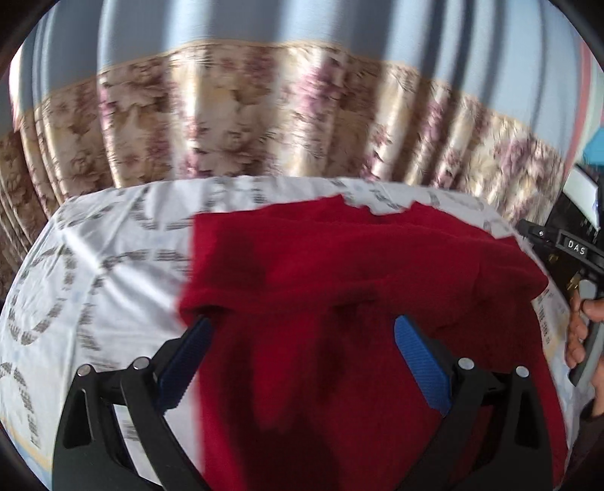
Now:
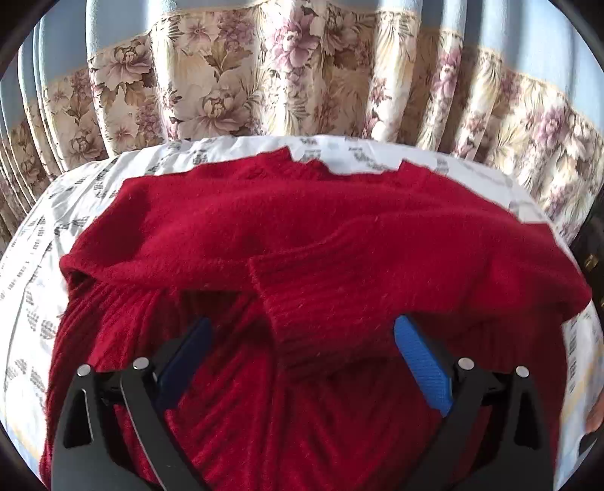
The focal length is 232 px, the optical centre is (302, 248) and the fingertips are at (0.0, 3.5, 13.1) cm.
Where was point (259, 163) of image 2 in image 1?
[324, 207]
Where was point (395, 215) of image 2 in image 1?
[419, 247]
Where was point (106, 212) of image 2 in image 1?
[213, 250]
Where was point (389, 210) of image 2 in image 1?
[415, 244]
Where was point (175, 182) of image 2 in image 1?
[258, 221]
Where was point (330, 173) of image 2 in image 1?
[372, 214]
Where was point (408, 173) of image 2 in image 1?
[419, 212]
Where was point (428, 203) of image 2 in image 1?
[439, 236]
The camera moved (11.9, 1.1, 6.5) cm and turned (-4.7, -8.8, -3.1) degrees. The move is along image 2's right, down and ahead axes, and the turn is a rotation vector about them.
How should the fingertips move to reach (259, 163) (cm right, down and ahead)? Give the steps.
Match in image 1: (324, 207)
Lens distortion: small
With the camera's turn undone = (324, 207) rotated by (4.7, 8.8, 3.1) degrees = (364, 188)
Parallax in x = 364 - 259 = 105 px
Pixels from centre = 364 - 302 = 62 px
Depth = (focal length * move right - pixels from centre * move ahead) / parallax = (232 * 11.9 - 62 * 6.5) / 105 = (2760.8 - 403) / 105 = 2357.8 / 105 = 22.5 cm
Right of the camera: about -4.5 cm
Down from the camera: about -8.8 cm
From the fingertips = (right, down, depth) - fingertips = (-4.5, -8.8, 22.5) - (0.0, 3.5, 13.1) = (-4.5, -12.3, 9.4) cm
Between the fingers? no
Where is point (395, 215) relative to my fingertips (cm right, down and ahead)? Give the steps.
Match in image 1: (419, 247)
Lens distortion: too large to triangulate
Depth: about 13.8 cm
Right of the camera: about 5.9 cm
Down from the camera: about -2.1 cm
From the fingertips = (right, down, depth) - fingertips = (5.9, -2.1, 13.8) - (0.0, 3.5, 13.1) = (5.9, -5.6, 0.7) cm
Between the fingers? no
